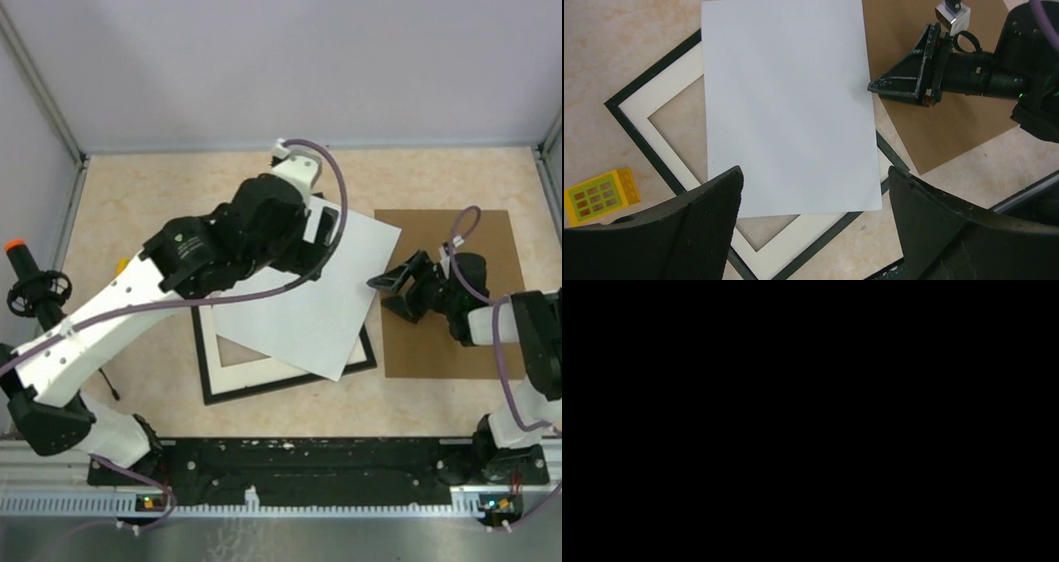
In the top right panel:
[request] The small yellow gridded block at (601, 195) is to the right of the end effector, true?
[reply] nope
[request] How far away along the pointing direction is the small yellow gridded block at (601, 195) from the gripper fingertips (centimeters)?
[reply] 11.0 cm
